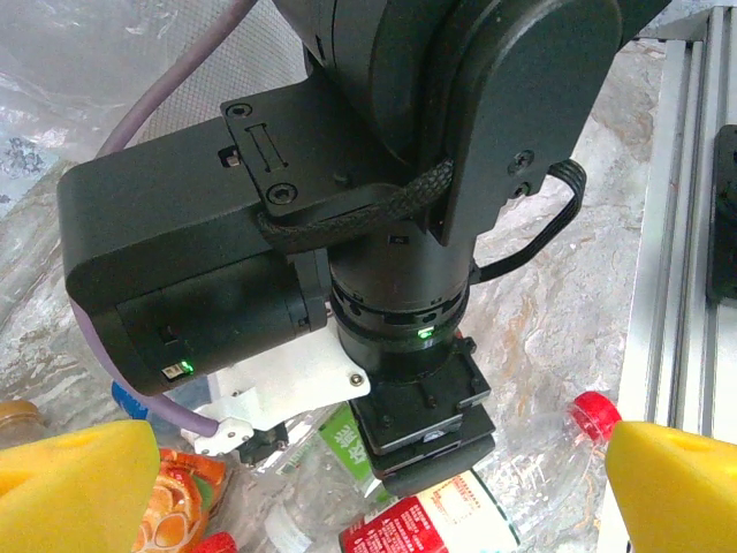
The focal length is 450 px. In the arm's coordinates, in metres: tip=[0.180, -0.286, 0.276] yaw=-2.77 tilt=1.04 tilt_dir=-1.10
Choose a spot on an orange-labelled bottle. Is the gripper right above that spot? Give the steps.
Orange-labelled bottle: at (184, 507)
Going straight down, the gripper lands at: (442, 527)
Offset right in the image ≈ -0.167 m
Offset up in the image ≈ 0.014 m
Image right, in the arm's axes = (cos(yaw), sin(yaw)) = (cos(-2.77), sin(-2.77)) = (-0.932, -0.363)
Image up, in the arm's axes = (-sin(yaw), cos(yaw)) = (0.363, -0.932)
Move = offset right × image right + offset up × image up = -0.167 × (-0.932, -0.363) + 0.014 × (0.363, -0.932) = (0.161, 0.048) m
New position = tip + move = (0.180, -0.286) + (0.161, 0.048) = (0.341, -0.238) m
Distance to move = √(0.161² + 0.048²) = 0.168 m
Lined up (within 0.02 m)? 0.168 ≥ 0.02, so no
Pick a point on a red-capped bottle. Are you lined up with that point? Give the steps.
Red-capped bottle: at (564, 444)
Going straight down, the gripper lands at: (442, 527)
Offset right in the image ≈ 0.087 m
Offset up in the image ≈ 0.056 m
Image right, in the arm's axes = (cos(yaw), sin(yaw)) = (cos(-2.77), sin(-2.77)) = (-0.932, -0.363)
Image up, in the arm's axes = (-sin(yaw), cos(yaw)) = (0.363, -0.932)
Move = offset right × image right + offset up × image up = 0.087 × (-0.932, -0.363) + 0.056 × (0.363, -0.932) = (-0.061, -0.084) m
New position = tip + move = (0.180, -0.286) + (-0.061, -0.084) = (0.119, -0.370) m
Distance to move = √((-0.061)² + (-0.084)²) = 0.104 m
Lined up (within 0.02 m)? 0.104 ≥ 0.02, so no
